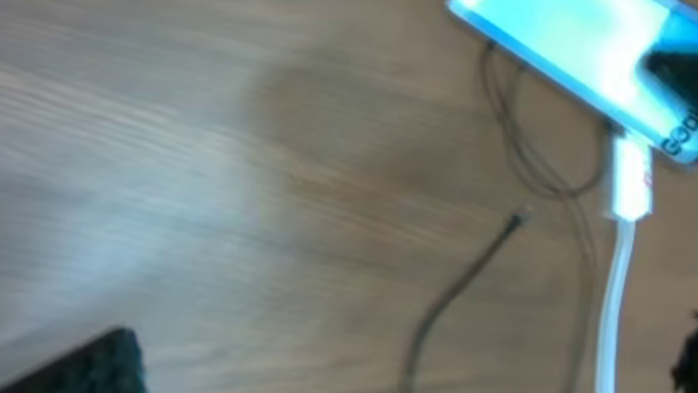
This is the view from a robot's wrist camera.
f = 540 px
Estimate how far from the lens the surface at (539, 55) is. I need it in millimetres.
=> ~273 mm.
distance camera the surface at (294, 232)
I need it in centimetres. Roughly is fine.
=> ~46 cm.
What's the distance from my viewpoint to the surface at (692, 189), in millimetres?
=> ~772 mm.
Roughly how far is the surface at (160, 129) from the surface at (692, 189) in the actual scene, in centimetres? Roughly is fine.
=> ~76 cm.
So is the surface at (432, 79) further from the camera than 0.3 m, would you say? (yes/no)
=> Yes.
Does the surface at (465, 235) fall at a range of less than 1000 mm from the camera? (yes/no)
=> Yes.
